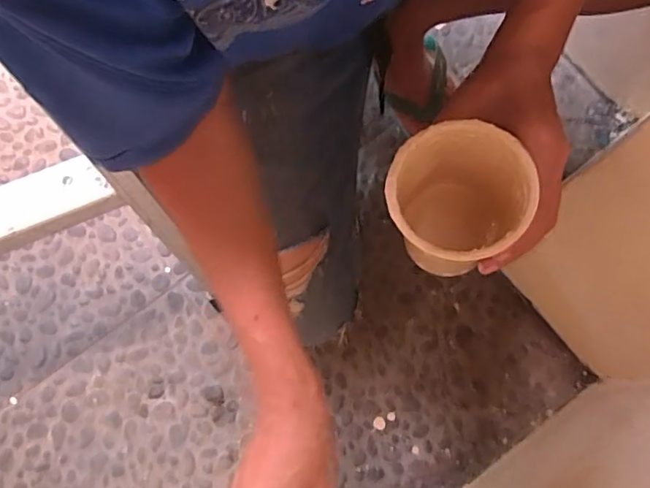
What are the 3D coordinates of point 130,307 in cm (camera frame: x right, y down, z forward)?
(-25.1, 8.2, 70.5)

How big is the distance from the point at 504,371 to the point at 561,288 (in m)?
0.138

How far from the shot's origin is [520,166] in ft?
1.100

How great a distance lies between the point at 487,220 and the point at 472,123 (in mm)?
82

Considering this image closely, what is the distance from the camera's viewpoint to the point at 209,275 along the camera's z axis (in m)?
0.395

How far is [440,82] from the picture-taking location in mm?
712

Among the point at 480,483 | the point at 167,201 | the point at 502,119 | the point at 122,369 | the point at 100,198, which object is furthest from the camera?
the point at 122,369

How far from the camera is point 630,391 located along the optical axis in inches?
21.40

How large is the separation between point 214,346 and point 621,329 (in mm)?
462

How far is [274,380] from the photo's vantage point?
0.392 metres

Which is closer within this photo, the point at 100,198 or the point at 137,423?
the point at 100,198

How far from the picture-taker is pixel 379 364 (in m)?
0.676

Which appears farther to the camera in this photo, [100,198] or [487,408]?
[487,408]

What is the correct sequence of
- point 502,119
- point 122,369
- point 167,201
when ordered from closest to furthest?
point 502,119
point 167,201
point 122,369

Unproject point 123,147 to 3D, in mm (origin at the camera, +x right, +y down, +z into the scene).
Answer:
(-131, -63, 357)

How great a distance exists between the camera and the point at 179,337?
69.6 centimetres

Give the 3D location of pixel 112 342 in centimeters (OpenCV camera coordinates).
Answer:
(-27.0, 12.5, 69.7)

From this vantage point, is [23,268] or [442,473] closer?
[442,473]

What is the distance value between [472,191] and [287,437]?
219mm

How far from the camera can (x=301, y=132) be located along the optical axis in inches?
20.56

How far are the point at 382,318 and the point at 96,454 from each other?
38.4cm

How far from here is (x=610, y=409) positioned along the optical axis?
21.56 inches

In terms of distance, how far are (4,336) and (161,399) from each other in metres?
0.217
